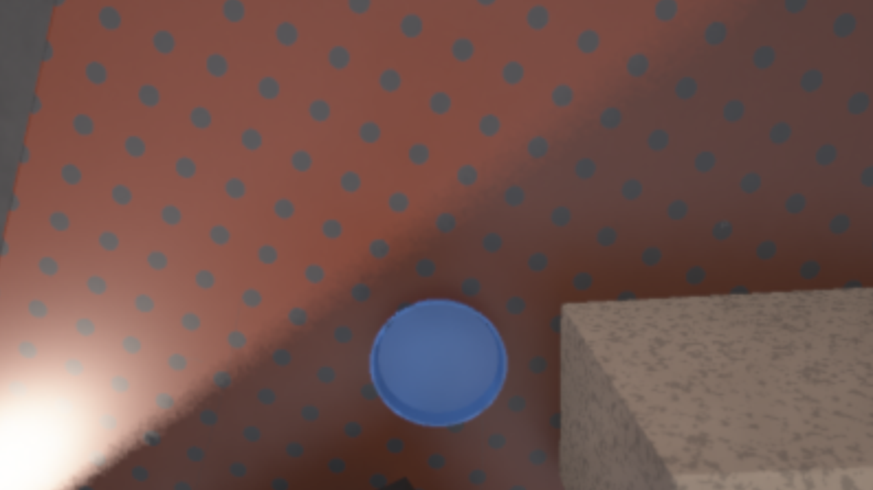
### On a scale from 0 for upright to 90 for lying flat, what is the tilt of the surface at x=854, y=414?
~0°

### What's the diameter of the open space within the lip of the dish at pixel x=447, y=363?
~2.0 inches

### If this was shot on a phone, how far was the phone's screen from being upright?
~77°

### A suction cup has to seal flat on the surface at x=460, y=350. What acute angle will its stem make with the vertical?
~0°

